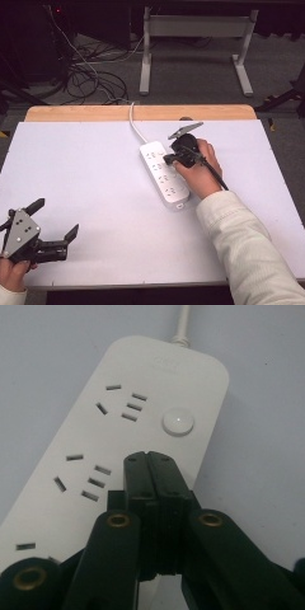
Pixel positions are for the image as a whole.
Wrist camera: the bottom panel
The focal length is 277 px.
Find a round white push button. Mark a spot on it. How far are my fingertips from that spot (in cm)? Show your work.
Where the fingertips would meet: at (138, 473), depth: about 11.2 cm
Round white push button: at (178, 422), depth: about 12.8 cm
Forward = object depth - fingertip depth = 12.8 - 11.2 = 1.6 cm
Right of the fingertips: about 2.0 cm
Down from the fingertips: about -2.3 cm
Distance = sqrt(forward^2 + right^2 + down^2) = sqrt(1.6^2 + 2.0^2 + (-2.3)^2) = 3.4 cm
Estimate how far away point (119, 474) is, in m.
0.120
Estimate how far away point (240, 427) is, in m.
0.163
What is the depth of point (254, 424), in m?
0.164
